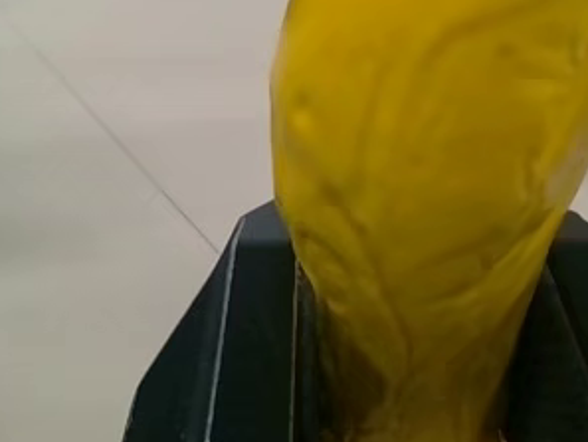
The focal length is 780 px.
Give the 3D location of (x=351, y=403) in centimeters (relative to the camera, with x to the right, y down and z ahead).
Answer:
(0.5, 1.6, 7.2)

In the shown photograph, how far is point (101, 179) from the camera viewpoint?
1.151 ft

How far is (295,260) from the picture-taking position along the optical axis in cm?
6.8

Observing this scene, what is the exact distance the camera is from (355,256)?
0.06m

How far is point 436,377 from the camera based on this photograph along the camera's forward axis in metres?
0.07

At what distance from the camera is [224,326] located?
6.3cm

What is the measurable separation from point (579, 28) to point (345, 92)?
17mm

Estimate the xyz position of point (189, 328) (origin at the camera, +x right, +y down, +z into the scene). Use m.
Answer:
(-0.009, 0.009, 0.064)

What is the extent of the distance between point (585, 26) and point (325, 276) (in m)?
0.03

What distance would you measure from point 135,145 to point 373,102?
343 mm

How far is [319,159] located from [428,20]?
0.01m

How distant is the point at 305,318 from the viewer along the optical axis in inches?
2.59

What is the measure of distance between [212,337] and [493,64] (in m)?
0.03

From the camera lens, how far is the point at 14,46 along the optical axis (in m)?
0.46

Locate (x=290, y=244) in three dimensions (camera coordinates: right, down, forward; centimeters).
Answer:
(0.0, 0.2, 7.0)

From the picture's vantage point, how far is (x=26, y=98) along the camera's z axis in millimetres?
405

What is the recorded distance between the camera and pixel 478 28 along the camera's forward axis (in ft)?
0.17
